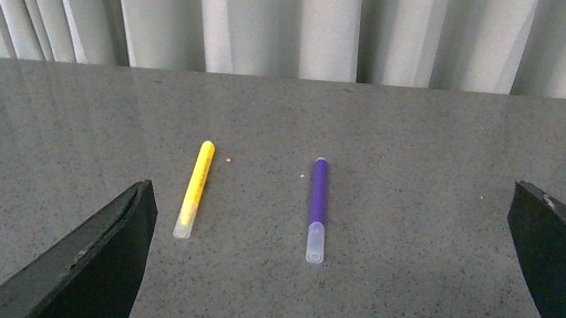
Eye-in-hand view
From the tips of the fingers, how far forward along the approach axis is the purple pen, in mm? 246
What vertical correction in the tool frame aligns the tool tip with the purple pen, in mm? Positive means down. 235
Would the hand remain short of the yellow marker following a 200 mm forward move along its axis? Yes.
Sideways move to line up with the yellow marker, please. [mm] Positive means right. -100
